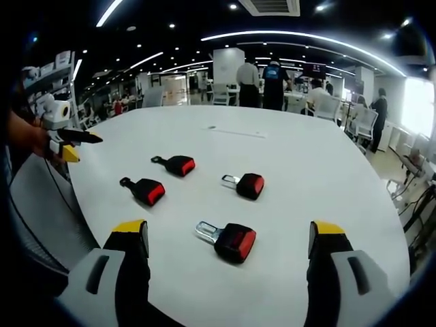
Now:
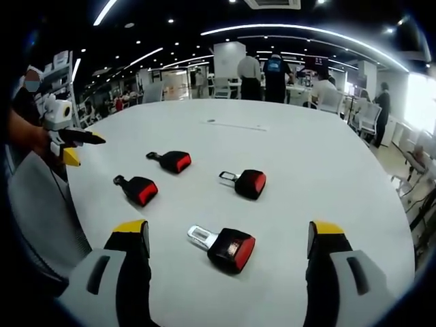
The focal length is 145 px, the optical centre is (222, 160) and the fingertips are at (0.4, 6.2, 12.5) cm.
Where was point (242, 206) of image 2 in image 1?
[243, 205]
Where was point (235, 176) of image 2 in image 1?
[236, 179]
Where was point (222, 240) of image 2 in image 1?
[227, 233]
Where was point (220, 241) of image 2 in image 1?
[225, 235]
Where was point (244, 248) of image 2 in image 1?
[246, 240]
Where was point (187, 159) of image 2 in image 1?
[191, 163]
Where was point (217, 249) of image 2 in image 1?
[223, 241]
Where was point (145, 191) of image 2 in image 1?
[153, 192]
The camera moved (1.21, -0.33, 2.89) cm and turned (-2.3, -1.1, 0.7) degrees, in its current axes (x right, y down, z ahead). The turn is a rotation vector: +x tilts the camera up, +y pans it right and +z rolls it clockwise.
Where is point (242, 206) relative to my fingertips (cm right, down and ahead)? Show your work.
Match in image 1: (243, 205)
Lens distortion: small
With the camera's turn undone = (243, 205) rotated by (2.3, 1.1, -0.7) degrees = (246, 199)
Parallax in y = 199 - 206 = -7 px, too small to triangulate
Depth by eye ≈ 23.8 cm
Right of the camera ≈ 3.5 cm
Down from the camera ≈ 7.8 cm
Offset = (right, down, depth) - fingertips = (3.5, 7.8, 23.8) - (0.4, 6.2, 12.5) = (3.1, 1.6, 11.3) cm
Is that point where the fingertips would close? no
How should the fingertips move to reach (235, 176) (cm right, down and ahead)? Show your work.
Match in image 1: (236, 179)
Lens distortion: small
With the camera's turn undone = (236, 179) rotated by (2.3, 1.1, -0.7) degrees = (239, 173)
Parallax in x = 239 - 235 = 4 px, too small to triangulate
Depth by eye ≈ 29.9 cm
Right of the camera = (x - centre x) × depth / focal length = (235 - 222) × 29.9 / 145 = 2.7 cm
Down from the camera = (y - centre y) × depth / focal length = (176 - 160) × 29.9 / 145 = 3.3 cm
Offset = (right, down, depth) - fingertips = (2.7, 3.3, 29.9) - (0.4, 6.2, 12.5) = (2.3, -2.9, 17.4) cm
Is that point where the fingertips would close? no
